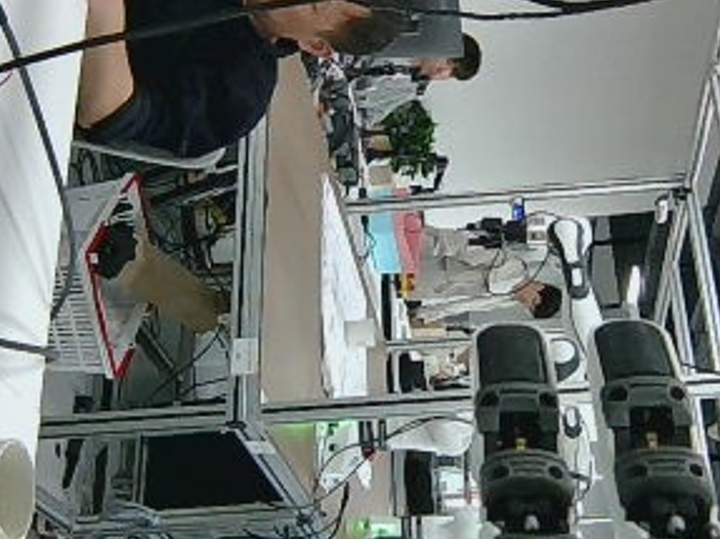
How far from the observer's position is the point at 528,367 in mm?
235

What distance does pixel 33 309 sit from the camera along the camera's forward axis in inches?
50.09

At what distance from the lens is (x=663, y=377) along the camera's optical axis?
22.7 centimetres

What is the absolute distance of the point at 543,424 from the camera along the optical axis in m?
0.222

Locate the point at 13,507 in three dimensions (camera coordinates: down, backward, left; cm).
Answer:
(20.3, -100.6, 29.4)

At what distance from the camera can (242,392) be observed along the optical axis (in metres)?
2.332

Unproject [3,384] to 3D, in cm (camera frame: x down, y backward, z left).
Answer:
(11.5, -118.3, 35.5)

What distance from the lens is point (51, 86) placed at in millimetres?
1338

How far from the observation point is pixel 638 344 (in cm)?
23.5

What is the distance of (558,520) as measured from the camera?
0.695 ft

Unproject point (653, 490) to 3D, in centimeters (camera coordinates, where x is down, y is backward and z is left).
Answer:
(4.0, -20.7, -5.3)

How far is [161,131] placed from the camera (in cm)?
168.5
